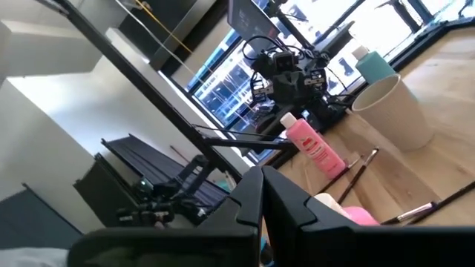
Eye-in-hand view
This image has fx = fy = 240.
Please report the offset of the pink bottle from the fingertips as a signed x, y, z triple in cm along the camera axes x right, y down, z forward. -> [11.6, -0.9, 36.9]
